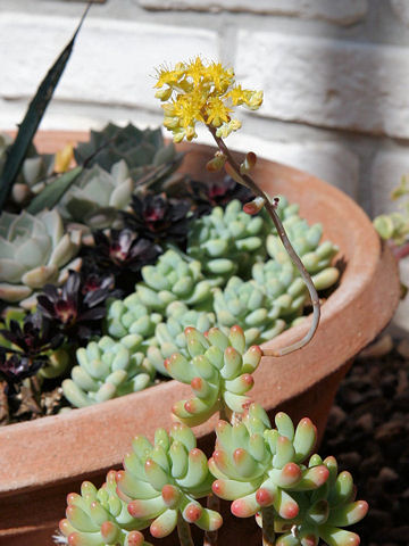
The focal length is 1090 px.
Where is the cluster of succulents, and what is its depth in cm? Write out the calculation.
Pixel: (216, 294)
Opposite edges: (64, 385), (327, 241)
Span in the image = sqrt((327 - 64)**2 + (385 - 241)**2) = 300 px
Real span ~ 22.5 cm
Distance from the camera = focal length * real span / span in the image = 1090 * 22.5 / 300 = 81.8 cm
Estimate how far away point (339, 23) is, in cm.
114.3
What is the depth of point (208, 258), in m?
0.877
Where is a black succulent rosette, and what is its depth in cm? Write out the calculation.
Pixel: (118, 257)
Opposite edges: (83, 259), (160, 251)
Span in the image = sqrt((160 - 83)**2 + (259 - 251)**2) = 77 px
Real span ~ 6.0 cm
Distance from the camera = focal length * real span / span in the image = 1090 * 6.0 / 77 = 84.9 cm
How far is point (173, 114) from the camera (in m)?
0.519
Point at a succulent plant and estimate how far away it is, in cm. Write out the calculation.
Pixel: (167, 481)
Opposite edges: (156, 431), (182, 521)
Span in the image = sqrt((182 - 156)**2 + (521 - 431)**2) = 94 px
Real span ~ 4.6 cm
Distance from the camera = focal length * real span / span in the image = 1090 * 4.6 / 94 = 53.3 cm
